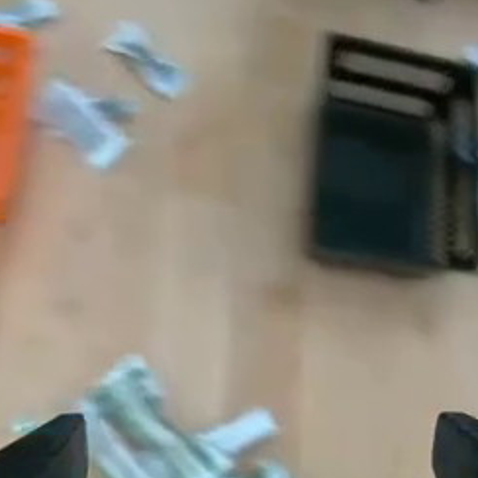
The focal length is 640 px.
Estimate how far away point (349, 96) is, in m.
0.458
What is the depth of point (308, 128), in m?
0.451
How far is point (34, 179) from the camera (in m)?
0.408
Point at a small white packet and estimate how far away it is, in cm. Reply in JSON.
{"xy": [165, 79], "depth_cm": 44.6}
